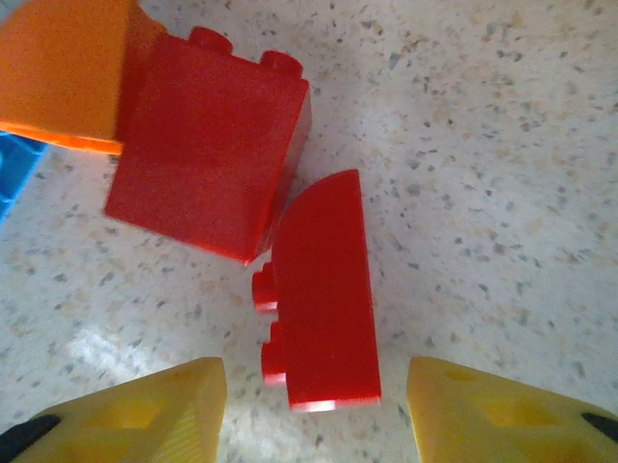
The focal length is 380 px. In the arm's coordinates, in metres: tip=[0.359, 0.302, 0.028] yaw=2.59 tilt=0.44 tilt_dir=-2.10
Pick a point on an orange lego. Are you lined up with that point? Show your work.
Orange lego: pixel (63, 68)
Where the gripper would land: (316, 375)
Gap right in the image ≈ -0.050 m
Gap up in the image ≈ 0.068 m
Image right, in the arm's axes = (cos(yaw), sin(yaw)) = (cos(2.59), sin(2.59)) = (-0.852, 0.524)
Image up, in the arm's axes = (-sin(yaw), cos(yaw)) = (-0.524, -0.852)
Move = gap right * image right + gap up * image up = -0.050 * (-0.852, 0.524) + 0.068 * (-0.524, -0.852) = (0.007, -0.084) m
Goal = tip + move = (0.359, 0.302) + (0.007, -0.084) = (0.366, 0.218) m
Length of the move = sqrt(0.007^2 + (-0.084)^2) = 0.084 m
Lined up (within 0.02 m)? 0.084 >= 0.02, so no
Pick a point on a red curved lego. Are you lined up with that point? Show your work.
Red curved lego: pixel (323, 290)
Where the gripper would land: (316, 375)
Gap right in the image ≈ 0.002 m
Gap up in the image ≈ 0.024 m
Image right, in the arm's axes = (cos(yaw), sin(yaw)) = (cos(2.59), sin(2.59)) = (-0.852, 0.524)
Image up, in the arm's axes = (-sin(yaw), cos(yaw)) = (-0.524, -0.852)
Move = gap right * image right + gap up * image up = 0.002 * (-0.852, 0.524) + 0.024 * (-0.524, -0.852) = (-0.014, -0.019) m
Goal = tip + move = (0.359, 0.302) + (-0.014, -0.019) = (0.345, 0.283) m
Length of the move = sqrt((-0.014)^2 + (-0.019)^2) = 0.024 m
Lined up (within 0.02 m)? 0.024 >= 0.02, so no
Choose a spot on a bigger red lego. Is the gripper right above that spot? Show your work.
Bigger red lego: pixel (208, 155)
Where the gripper would land: (316, 375)
Gap right in the image ≈ -0.021 m
Gap up in the image ≈ 0.051 m
Image right, in the arm's axes = (cos(yaw), sin(yaw)) = (cos(2.59), sin(2.59)) = (-0.852, 0.524)
Image up, in the arm's axes = (-sin(yaw), cos(yaw)) = (-0.524, -0.852)
Move = gap right * image right + gap up * image up = -0.021 * (-0.852, 0.524) + 0.051 * (-0.524, -0.852) = (-0.009, -0.054) m
Goal = tip + move = (0.359, 0.302) + (-0.009, -0.054) = (0.350, 0.248) m
Length of the move = sqrt((-0.009)^2 + (-0.054)^2) = 0.055 m
Lined up (within 0.02 m)? 0.055 >= 0.02, so no
